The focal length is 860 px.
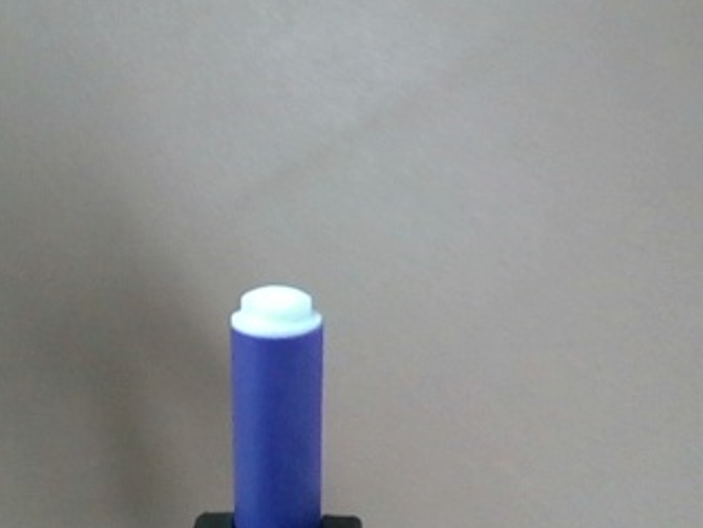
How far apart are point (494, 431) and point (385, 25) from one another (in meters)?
0.178

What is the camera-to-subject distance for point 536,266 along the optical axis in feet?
1.203

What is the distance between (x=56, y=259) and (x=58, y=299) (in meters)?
0.016

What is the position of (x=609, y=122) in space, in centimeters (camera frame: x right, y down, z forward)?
(10.9, -6.0, 36.3)

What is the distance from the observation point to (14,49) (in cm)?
33.0

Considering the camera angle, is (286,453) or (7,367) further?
(7,367)

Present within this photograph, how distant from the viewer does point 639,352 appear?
377 millimetres

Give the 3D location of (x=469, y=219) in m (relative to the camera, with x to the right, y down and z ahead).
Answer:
(0.049, -0.019, 0.361)

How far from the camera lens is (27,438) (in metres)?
0.349

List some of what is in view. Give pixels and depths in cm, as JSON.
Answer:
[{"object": "pen", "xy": [277, 412], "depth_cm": 14.1}]

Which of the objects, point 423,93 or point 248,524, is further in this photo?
point 423,93

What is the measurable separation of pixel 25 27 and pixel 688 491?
1.131ft

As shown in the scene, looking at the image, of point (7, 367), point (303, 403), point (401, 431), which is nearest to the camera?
point (303, 403)

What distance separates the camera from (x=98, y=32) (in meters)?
0.333

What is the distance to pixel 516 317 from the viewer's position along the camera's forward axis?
1.208 ft

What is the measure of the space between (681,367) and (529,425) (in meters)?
0.072

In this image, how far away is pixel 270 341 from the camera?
0.137 metres

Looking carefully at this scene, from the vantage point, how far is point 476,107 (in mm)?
355
